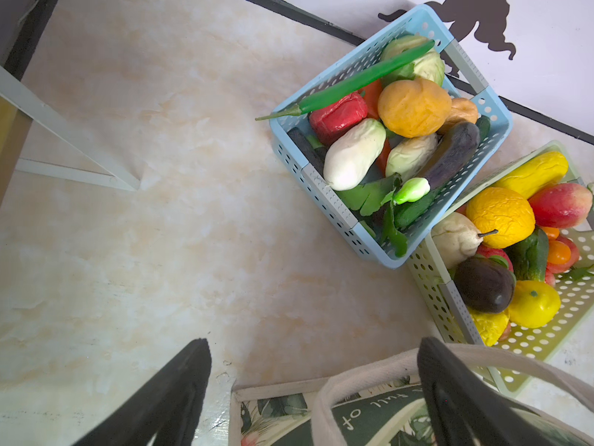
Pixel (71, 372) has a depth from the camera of 27.1 cm.
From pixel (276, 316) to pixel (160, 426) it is 24.1 cm.
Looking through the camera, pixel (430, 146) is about 31.4 cm away.
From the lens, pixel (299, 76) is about 36.4 cm away.
